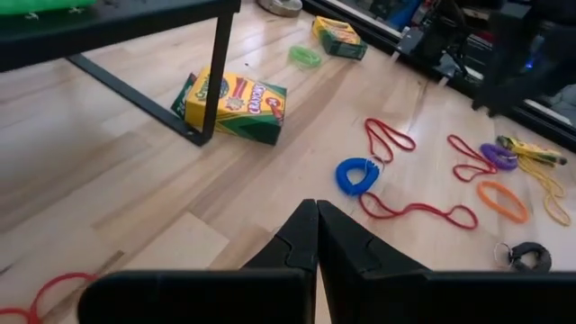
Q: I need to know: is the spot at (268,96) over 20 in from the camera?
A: nope
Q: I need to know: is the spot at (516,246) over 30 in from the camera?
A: nope
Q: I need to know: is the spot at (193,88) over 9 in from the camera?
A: yep
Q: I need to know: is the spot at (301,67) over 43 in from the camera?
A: nope
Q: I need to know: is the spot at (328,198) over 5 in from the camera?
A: yep
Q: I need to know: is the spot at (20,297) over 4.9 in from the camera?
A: yep
